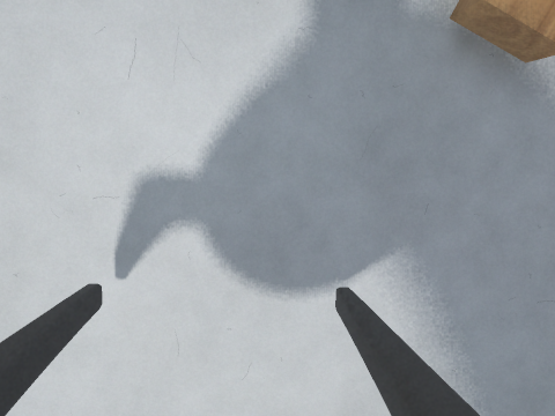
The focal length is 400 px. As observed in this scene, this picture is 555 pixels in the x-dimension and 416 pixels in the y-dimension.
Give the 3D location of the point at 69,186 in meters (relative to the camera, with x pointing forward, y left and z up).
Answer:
(0.157, 0.084, 0.009)

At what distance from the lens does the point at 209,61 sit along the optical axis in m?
0.154

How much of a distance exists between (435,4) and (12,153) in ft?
0.576

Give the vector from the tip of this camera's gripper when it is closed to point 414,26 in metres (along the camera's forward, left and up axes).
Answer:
(0.007, -0.075, 0.104)

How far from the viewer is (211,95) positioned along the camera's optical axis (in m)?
0.156

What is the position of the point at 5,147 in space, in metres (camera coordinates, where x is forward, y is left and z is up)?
(0.152, 0.108, 0.024)

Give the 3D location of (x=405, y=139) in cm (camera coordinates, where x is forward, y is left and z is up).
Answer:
(16.5, -5.2, 2.8)

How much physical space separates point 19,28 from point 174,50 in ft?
0.192

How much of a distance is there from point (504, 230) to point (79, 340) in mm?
189

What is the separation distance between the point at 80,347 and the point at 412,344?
14.7cm

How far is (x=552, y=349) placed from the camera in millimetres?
188

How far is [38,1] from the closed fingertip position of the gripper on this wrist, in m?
0.130

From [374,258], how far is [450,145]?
56mm

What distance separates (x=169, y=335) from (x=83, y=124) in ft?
0.313

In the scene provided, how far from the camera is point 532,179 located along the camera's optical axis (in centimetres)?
17.3

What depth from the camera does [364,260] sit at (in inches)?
6.82

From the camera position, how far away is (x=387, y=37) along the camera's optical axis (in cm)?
15.8

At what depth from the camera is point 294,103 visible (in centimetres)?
15.9

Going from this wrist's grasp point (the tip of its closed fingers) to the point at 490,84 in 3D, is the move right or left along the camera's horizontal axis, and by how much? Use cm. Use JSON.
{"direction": "right", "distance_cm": 10.7}

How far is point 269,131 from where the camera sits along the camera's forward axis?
0.160m

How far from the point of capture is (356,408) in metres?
0.186
